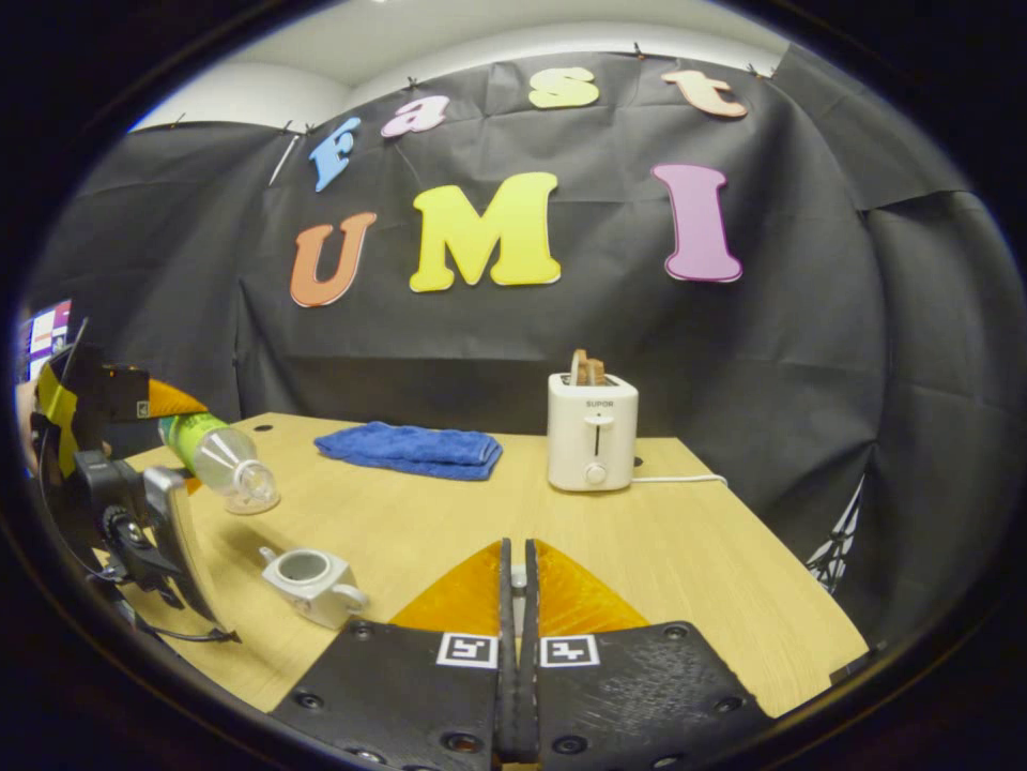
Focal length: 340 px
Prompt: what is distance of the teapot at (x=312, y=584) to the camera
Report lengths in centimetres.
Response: 17.0 centimetres.

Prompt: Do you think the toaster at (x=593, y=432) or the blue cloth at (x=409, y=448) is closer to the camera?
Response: The toaster.

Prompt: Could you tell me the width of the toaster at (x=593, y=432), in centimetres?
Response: 12.5 centimetres.

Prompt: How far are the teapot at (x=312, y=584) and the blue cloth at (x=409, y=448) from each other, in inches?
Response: 16.8 inches.

